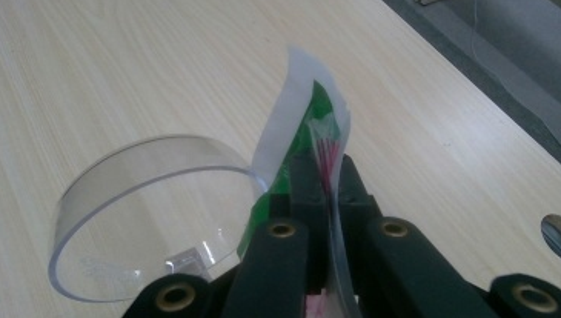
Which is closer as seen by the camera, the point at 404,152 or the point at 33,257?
the point at 33,257

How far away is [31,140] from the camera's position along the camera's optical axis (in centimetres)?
28.5

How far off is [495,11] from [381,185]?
1834 mm

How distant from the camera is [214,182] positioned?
29.5 centimetres

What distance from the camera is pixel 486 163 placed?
361mm

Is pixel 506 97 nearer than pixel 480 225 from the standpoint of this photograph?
No

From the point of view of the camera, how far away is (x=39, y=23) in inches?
13.58

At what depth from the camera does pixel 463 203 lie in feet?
1.077

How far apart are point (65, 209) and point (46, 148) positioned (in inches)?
8.93

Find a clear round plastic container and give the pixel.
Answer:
(151,214)

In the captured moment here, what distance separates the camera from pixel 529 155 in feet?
1.243

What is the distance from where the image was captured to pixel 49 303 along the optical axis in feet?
0.760

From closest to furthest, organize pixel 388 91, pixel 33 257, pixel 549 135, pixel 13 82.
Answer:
pixel 33 257, pixel 13 82, pixel 388 91, pixel 549 135

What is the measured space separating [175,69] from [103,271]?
254mm

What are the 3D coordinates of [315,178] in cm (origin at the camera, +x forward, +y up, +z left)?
(9.1, -0.5, -1.0)

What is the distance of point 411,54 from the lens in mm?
424

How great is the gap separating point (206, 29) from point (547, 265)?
0.424m

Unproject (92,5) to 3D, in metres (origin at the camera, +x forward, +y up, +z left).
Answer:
(0.370, 0.172, 0.209)
